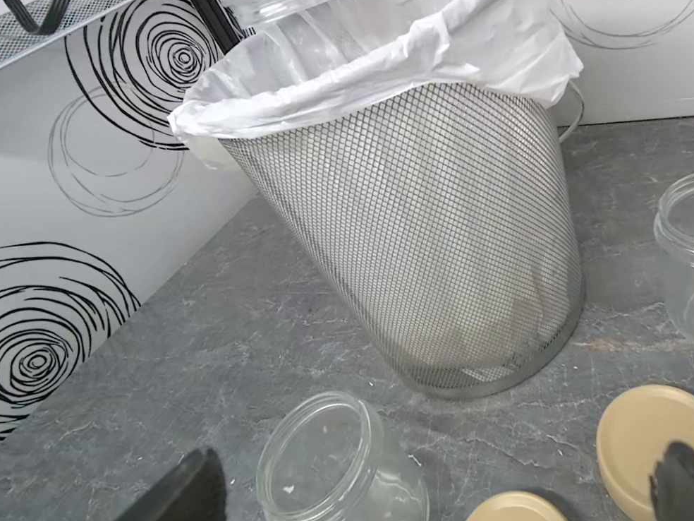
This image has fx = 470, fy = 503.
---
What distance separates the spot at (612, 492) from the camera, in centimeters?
29.0 cm
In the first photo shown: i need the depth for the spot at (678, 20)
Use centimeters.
46.2 cm
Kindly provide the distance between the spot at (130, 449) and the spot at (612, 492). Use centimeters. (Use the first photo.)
49.7 cm
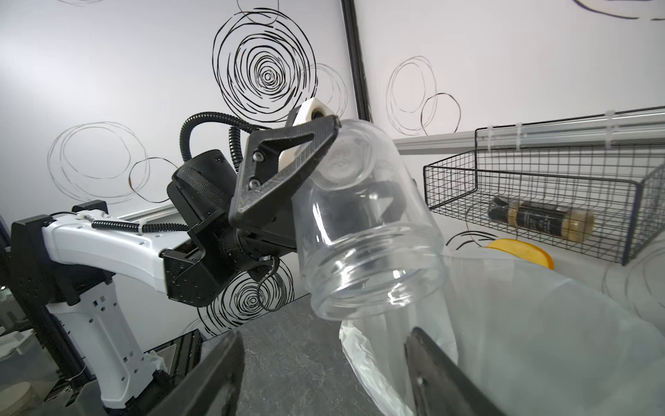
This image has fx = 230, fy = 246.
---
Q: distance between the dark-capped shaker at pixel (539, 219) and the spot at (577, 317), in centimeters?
11.6 cm
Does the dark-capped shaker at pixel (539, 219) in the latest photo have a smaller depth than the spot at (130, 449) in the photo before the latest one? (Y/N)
Y
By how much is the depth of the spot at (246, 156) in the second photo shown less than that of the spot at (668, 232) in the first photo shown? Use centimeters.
12.4 cm
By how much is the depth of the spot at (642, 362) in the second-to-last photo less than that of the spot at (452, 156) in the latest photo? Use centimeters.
25.7 cm
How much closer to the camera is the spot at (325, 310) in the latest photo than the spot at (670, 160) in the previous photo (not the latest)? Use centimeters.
32.9 cm
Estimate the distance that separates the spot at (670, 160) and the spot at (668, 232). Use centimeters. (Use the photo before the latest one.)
23.9 cm
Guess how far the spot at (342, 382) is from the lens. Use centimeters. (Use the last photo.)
50.5 cm
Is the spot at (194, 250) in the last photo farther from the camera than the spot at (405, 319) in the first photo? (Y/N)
N
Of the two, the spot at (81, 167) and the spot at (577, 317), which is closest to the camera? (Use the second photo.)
The spot at (577, 317)
